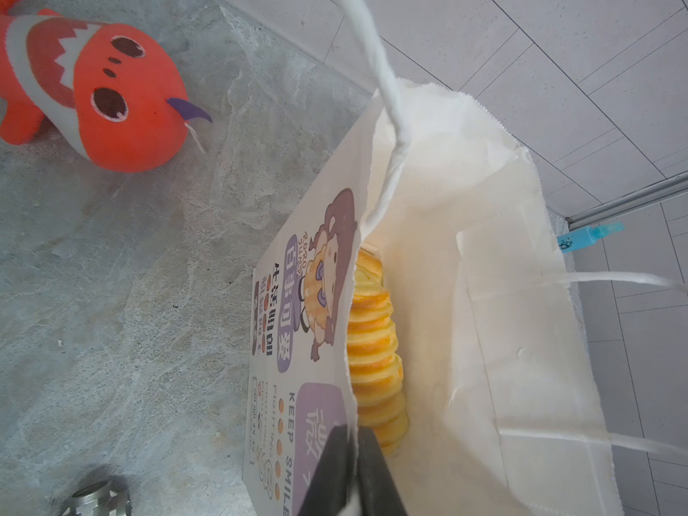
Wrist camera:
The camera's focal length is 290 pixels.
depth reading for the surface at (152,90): 10.4 inches
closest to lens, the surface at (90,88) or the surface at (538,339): the surface at (538,339)
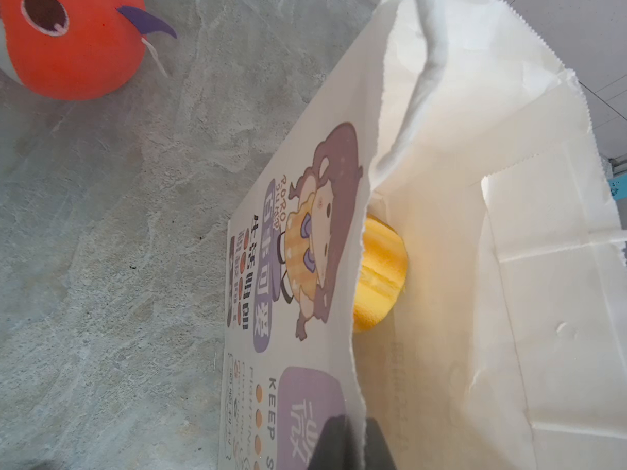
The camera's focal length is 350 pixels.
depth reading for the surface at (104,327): 11.5 inches
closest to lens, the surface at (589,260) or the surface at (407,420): the surface at (589,260)
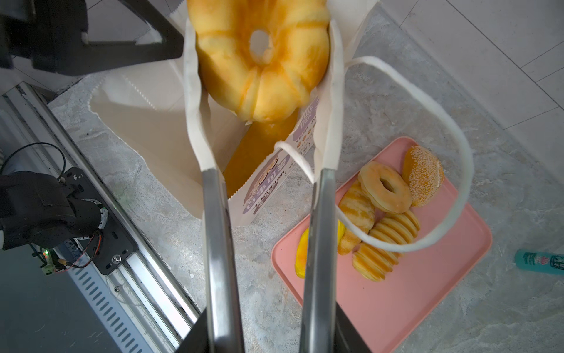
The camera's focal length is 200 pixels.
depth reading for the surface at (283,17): 3.8 inches
